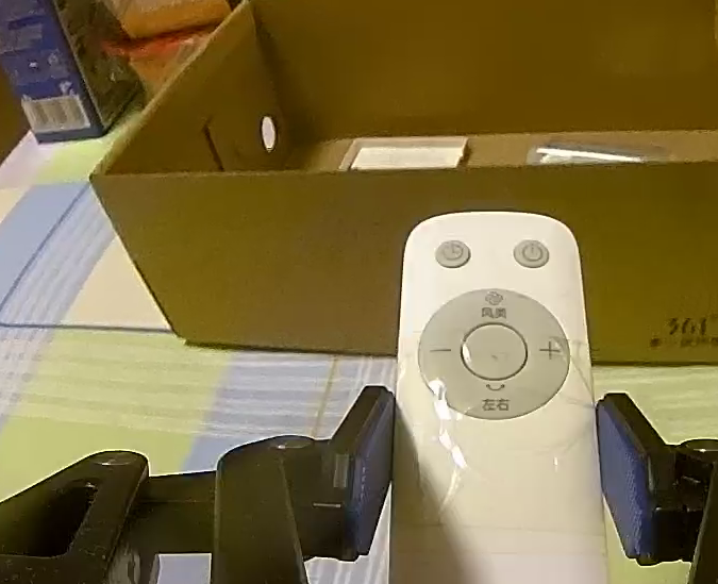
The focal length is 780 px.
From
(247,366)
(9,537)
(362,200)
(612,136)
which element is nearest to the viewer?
(9,537)

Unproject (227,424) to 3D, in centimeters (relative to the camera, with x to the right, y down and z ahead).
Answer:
(-7.4, 7.3, 43.1)

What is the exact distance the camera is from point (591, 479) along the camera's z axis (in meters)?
0.130

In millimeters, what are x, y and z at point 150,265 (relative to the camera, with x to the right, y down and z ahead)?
(-119, -13, 440)

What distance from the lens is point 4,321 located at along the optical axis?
553 millimetres

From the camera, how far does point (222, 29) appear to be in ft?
1.664

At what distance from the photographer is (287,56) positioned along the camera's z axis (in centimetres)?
55.9

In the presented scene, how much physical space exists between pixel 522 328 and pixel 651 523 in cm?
6.1

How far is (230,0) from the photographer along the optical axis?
1.966ft

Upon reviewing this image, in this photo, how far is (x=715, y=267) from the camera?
321 mm

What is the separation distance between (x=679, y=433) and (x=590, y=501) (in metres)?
0.248

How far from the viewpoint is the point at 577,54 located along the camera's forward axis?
0.489 meters

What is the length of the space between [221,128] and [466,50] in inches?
6.74

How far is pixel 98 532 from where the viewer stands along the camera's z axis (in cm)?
7.8

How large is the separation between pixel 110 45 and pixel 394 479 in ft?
1.990

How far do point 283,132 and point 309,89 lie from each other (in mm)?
40

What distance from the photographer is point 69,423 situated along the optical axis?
461mm

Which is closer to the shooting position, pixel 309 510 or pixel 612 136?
pixel 309 510

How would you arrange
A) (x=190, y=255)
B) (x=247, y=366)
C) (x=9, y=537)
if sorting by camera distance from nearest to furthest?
(x=9, y=537), (x=190, y=255), (x=247, y=366)

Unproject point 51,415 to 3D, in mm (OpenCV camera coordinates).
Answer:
(-194, 79, 470)

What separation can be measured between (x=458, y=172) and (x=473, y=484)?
0.687 feet

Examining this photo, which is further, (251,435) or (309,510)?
(251,435)
